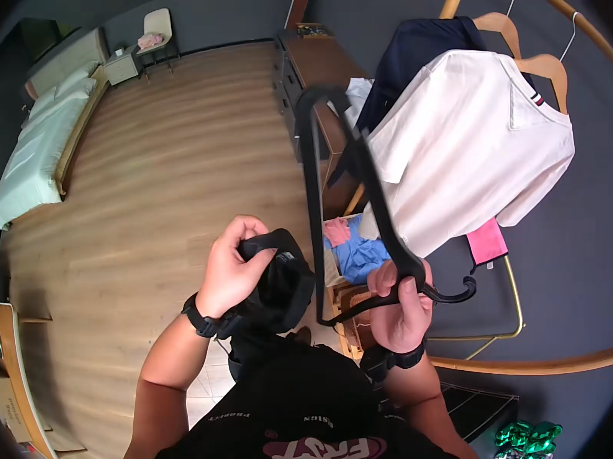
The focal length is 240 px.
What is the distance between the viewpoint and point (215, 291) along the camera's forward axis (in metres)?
0.275

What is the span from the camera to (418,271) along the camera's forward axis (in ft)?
0.724

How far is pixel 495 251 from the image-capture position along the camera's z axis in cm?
55.4

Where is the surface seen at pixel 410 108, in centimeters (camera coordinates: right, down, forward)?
(17.6, -20.2, 32.9)

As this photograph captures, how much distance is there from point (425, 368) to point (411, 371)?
0.087 ft

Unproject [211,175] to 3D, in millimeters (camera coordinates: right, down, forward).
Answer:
(-580, -331, 1334)

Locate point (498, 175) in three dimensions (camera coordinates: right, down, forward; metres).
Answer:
(0.441, -0.120, 0.395)

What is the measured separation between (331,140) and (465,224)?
0.586 metres

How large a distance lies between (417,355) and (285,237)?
25.7cm

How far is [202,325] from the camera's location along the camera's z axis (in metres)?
0.264

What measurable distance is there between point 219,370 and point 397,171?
1.322 metres

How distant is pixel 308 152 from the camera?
4.127 ft

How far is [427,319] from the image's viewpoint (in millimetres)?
239

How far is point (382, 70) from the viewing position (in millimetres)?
373

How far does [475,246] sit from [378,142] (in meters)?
0.527

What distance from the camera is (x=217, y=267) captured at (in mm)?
278

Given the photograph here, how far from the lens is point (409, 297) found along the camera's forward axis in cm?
22.7
